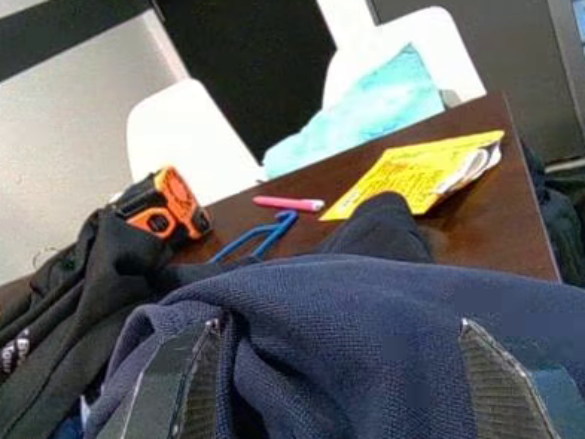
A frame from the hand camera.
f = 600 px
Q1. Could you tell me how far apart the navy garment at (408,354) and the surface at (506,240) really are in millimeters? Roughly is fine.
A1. I get 237 millimetres.

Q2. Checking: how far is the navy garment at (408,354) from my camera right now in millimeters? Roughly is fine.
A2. It's 177 millimetres away.

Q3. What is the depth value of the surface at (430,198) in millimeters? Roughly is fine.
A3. Approximately 452 millimetres.

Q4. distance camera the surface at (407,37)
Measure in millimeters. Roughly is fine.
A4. About 1013 millimetres from the camera.

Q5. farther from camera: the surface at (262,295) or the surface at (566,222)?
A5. The surface at (566,222) sits farther back.

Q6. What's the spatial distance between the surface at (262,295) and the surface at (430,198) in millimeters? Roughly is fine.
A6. Around 271 millimetres, point to point.

